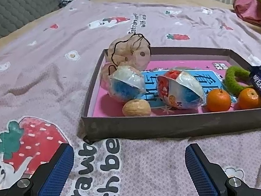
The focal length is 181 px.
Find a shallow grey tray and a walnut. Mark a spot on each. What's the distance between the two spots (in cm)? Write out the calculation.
Shallow grey tray: pixel (180, 127), depth ≈ 20.7 cm
Walnut: pixel (136, 108), depth ≈ 21.8 cm
Gap in the image plane ≈ 5.7 cm
Depth gap = 21.8 − 20.7 = 1.1 cm
Total distance = √(gap in the image plane² + depth gap²) = √(5.7² + 1.1²) = 5.8 cm
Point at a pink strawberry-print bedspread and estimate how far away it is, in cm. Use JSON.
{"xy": [16, 88], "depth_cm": 30.0}
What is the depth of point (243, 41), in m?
0.514
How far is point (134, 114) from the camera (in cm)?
21.7
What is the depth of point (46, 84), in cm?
32.4
